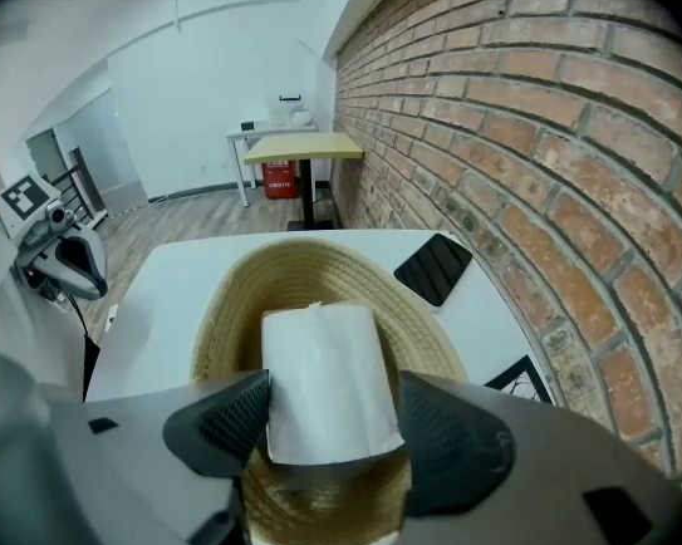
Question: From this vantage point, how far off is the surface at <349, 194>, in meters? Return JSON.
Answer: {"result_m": 1.207}

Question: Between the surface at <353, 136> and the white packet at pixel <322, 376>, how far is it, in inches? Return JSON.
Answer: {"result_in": 51.0}

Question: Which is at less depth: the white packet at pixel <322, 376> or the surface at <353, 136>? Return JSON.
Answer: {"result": "white packet at pixel <322, 376>"}

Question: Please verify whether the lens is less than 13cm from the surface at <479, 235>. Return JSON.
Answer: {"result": false}

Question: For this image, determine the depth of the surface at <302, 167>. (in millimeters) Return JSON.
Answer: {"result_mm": 1121}

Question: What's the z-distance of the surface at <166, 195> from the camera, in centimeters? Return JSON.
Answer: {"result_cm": 209.2}

